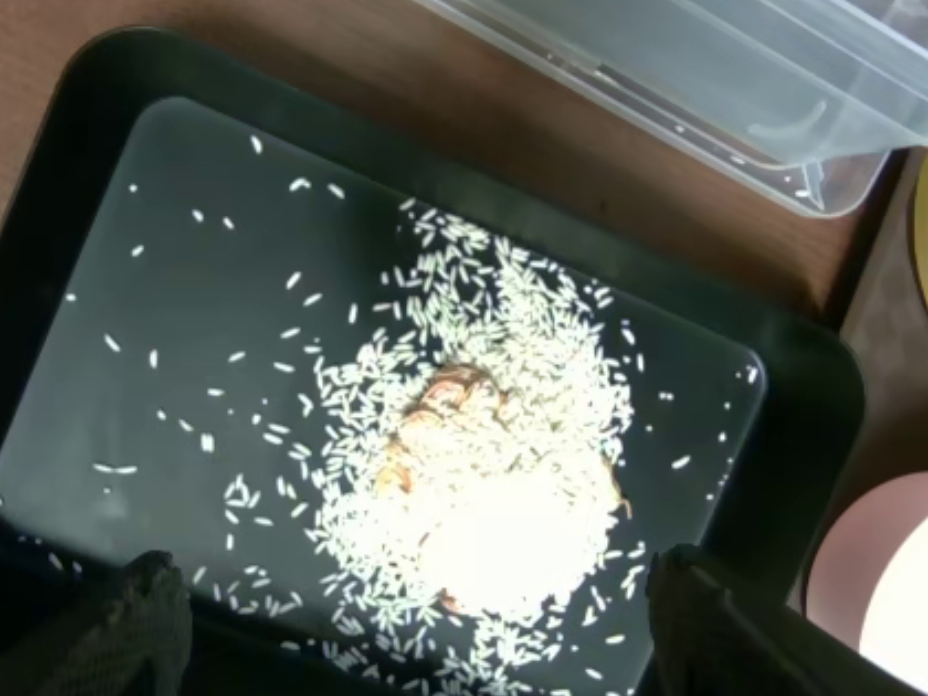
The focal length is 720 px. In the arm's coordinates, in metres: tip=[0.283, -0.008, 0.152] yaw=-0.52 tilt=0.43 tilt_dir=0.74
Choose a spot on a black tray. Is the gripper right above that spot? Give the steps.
Black tray: at (157, 111)
Spot straight below the gripper: (344, 408)
Offset right in the picture ≈ -0.062 m
Offset up in the picture ≈ 0.100 m
Picture right, in the arm's axes = (cos(yaw), sin(yaw)) = (cos(-0.52), sin(-0.52)) = (0.868, -0.497)
Picture up, in the arm's axes = (-sin(yaw), cos(yaw)) = (0.497, 0.868)
Move = offset right · picture right + offset up · picture up = -0.062 · (0.868, -0.497) + 0.100 · (0.497, 0.868) = (-0.004, 0.118) m
Goal = tip + move = (0.283, -0.008) + (-0.004, 0.118) = (0.279, 0.110) m
Distance to move = √((-0.004)² + 0.118²) = 0.118 m
Lined up (within 0.02 m)? 0.118 ≥ 0.02, so no
